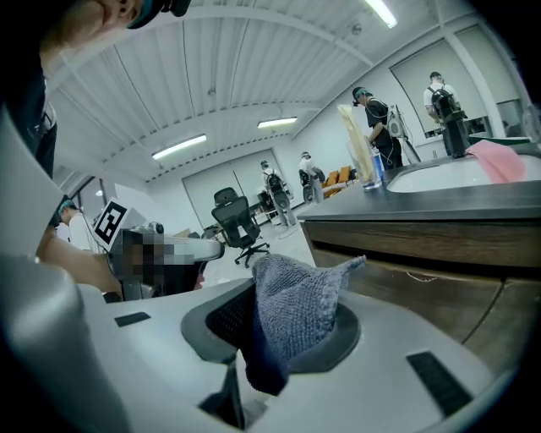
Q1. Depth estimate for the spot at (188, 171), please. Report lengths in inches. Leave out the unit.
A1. 139.7

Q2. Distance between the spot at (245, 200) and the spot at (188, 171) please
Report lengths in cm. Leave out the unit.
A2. 318.9

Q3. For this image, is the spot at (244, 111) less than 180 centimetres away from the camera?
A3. No.

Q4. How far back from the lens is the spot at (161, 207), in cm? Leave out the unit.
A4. 328.9

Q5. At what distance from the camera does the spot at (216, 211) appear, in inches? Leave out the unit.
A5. 62.4

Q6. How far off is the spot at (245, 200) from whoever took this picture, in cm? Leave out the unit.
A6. 170.0

